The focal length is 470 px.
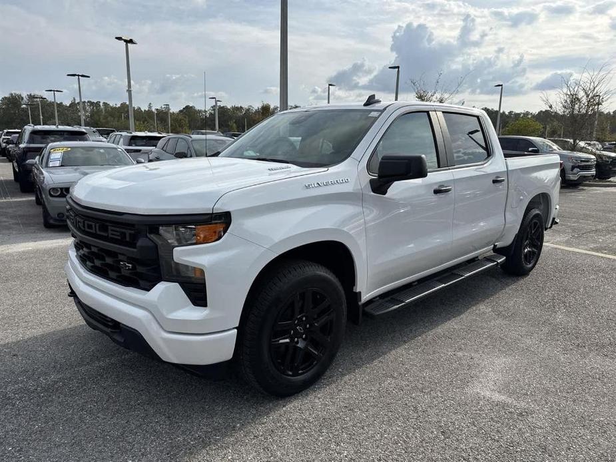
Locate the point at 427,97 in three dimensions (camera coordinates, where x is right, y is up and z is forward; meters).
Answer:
(6.39, 7.12, 24.84)

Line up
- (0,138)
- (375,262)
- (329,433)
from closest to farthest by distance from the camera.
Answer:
(329,433) < (375,262) < (0,138)

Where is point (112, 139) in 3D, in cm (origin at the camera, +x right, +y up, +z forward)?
(-717, 335, 1705)

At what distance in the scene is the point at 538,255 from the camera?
580 centimetres

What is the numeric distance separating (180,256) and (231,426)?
41.6 inches

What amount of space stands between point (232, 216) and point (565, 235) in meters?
7.61

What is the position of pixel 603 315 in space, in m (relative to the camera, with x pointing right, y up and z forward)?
(2.84, -0.82, 4.48)

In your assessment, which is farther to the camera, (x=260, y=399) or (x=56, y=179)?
(x=56, y=179)

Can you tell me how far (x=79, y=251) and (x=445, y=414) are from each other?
103 inches

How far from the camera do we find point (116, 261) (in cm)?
274

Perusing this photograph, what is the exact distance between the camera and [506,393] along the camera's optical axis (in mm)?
3072

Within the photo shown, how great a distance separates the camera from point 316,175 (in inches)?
117

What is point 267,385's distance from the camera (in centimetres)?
281

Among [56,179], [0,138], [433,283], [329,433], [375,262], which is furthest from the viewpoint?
[0,138]

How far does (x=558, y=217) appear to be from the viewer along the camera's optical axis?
33.2 feet

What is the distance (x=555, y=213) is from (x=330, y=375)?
4256 millimetres

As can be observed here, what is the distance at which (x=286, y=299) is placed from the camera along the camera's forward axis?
2.74 m

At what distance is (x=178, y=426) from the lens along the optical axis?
106 inches

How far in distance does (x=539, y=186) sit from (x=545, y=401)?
316 centimetres

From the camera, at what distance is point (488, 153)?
15.5 feet

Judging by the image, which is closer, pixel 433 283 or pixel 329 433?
pixel 329 433

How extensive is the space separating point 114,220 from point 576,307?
4393 millimetres

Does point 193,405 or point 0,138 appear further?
point 0,138
